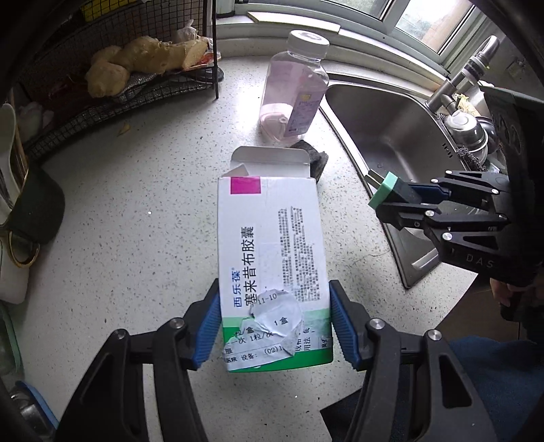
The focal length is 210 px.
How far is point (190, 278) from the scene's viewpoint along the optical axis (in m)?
0.191

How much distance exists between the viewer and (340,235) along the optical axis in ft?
0.769

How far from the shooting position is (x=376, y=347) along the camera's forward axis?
0.062 m

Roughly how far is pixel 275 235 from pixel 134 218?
18.3 cm

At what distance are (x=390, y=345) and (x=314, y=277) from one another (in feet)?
0.179

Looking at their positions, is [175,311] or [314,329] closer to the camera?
[314,329]

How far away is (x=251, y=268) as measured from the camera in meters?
0.102

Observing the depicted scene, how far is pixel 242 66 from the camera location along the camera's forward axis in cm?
31.1

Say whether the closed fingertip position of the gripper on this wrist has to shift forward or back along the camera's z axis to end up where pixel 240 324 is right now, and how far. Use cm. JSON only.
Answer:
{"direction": "back", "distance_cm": 3.8}

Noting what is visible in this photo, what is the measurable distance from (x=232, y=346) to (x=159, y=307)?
0.426 feet

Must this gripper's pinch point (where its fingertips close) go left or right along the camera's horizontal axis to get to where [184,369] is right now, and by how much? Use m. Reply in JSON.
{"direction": "left", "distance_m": 0.032}

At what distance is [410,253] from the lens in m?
0.242

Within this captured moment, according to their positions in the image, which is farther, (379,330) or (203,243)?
(203,243)

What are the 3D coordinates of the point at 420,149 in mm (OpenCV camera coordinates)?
(437, -234, 478)

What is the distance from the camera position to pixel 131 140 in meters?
0.222

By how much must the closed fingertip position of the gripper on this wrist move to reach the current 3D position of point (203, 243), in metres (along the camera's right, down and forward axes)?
(-0.073, -0.018, 0.074)

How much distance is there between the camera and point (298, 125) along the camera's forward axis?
23.2 cm

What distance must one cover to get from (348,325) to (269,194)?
0.260ft

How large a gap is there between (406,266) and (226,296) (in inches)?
9.46

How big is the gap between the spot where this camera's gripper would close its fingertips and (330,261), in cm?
11.1

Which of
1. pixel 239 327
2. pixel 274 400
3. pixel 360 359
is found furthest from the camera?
pixel 274 400

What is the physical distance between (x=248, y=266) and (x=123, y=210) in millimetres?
193

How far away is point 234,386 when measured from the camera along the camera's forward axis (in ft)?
0.536

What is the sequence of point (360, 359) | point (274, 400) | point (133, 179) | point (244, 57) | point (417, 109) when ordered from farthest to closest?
1. point (417, 109)
2. point (244, 57)
3. point (133, 179)
4. point (274, 400)
5. point (360, 359)

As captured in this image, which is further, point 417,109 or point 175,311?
point 417,109

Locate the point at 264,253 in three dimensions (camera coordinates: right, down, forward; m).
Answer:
(-0.006, 0.013, 0.106)

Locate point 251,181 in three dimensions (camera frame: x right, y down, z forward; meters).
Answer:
(-0.014, -0.026, 0.114)
